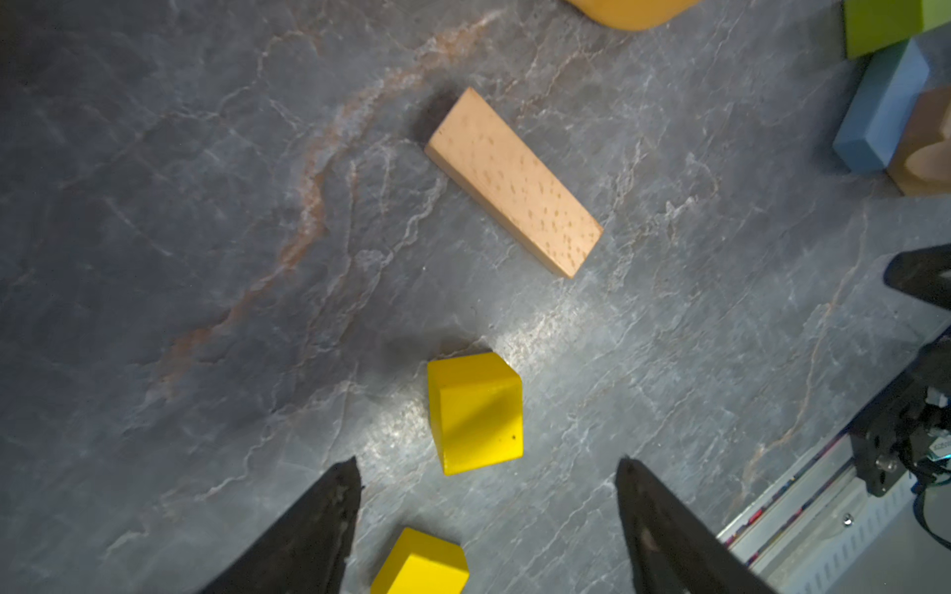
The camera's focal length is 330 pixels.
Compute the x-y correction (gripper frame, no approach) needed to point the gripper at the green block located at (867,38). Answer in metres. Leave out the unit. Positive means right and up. 0.208, 0.122
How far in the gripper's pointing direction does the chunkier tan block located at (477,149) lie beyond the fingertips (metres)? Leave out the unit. 0.066
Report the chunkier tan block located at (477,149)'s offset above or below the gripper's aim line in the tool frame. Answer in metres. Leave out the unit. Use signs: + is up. 0.077
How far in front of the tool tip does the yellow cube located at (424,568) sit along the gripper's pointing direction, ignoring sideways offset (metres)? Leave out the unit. 0.012
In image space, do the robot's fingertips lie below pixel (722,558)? no
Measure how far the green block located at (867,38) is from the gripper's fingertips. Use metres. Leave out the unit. 0.287
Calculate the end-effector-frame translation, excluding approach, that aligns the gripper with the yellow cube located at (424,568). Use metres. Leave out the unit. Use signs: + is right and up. -0.023, -0.067
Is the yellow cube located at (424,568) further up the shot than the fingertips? no
